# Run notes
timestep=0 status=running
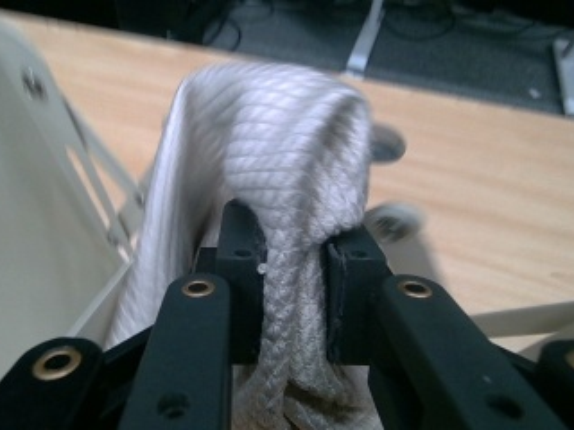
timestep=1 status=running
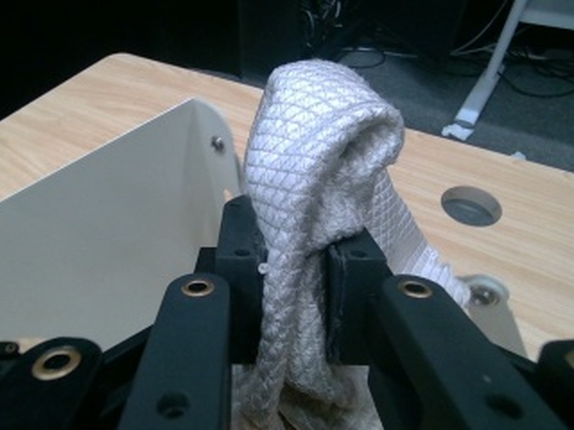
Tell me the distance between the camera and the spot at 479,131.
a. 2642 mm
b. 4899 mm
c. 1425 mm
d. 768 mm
c
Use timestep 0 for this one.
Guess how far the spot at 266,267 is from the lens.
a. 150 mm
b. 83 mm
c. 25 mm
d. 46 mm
b
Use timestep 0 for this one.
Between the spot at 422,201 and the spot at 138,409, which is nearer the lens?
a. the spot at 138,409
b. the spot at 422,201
a
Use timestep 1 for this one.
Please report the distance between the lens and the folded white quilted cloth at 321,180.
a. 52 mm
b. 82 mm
b
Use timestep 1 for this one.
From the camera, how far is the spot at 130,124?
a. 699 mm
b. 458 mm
b
